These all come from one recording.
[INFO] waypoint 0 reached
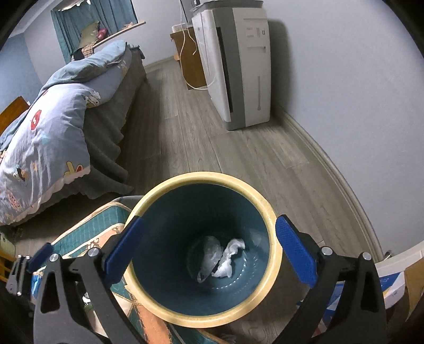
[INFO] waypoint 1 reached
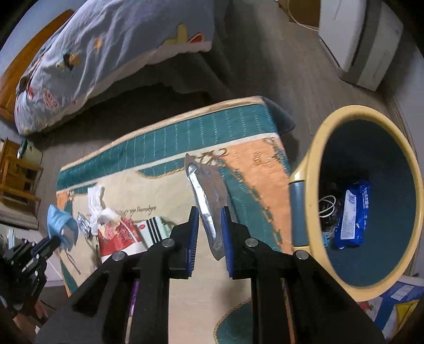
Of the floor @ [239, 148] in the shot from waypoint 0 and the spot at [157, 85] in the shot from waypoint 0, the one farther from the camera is the spot at [157, 85] in the shot from waypoint 0.
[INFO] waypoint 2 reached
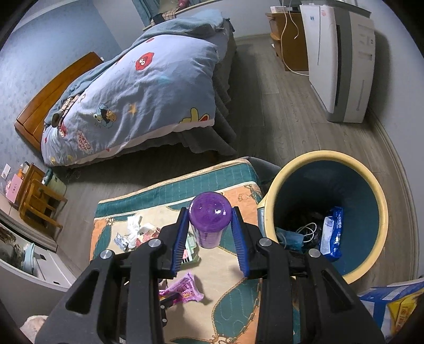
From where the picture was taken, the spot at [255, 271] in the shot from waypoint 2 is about 2.5 inches away.
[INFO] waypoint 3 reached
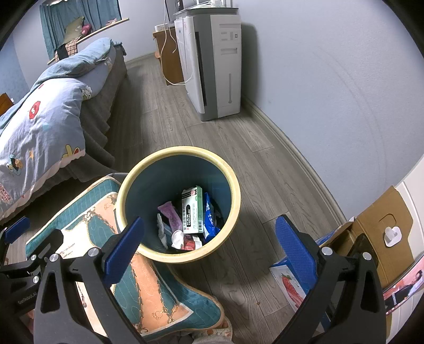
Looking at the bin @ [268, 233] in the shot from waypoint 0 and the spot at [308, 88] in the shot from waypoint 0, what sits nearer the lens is the bin @ [268, 233] in the shot from waypoint 0.
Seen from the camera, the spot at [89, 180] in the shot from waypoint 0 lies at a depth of 17.8 inches.
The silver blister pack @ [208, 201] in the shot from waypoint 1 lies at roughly 5.4 inches from the camera.
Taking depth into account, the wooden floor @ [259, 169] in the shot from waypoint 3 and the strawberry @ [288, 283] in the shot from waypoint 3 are 17.9 inches apart.
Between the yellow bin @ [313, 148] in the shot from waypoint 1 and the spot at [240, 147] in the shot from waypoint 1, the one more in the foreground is the yellow bin @ [313, 148] in the shot from waypoint 1.
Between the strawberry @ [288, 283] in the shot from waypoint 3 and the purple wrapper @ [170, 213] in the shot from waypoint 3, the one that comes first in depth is the strawberry.
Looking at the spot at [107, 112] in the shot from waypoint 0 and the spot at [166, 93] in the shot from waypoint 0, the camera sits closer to the spot at [107, 112] in the shot from waypoint 0.
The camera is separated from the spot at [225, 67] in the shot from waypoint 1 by 15.0 inches.
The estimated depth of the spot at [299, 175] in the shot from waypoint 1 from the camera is 5.8 inches.
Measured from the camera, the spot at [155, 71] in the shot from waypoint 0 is 74.5 inches away.
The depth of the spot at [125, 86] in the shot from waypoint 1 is 16.2 inches.
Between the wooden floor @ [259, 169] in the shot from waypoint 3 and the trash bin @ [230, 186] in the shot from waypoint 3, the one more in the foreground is the trash bin.
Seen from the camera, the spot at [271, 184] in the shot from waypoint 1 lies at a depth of 6.9 inches.
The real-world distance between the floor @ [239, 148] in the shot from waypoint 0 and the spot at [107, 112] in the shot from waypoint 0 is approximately 24.5 inches.
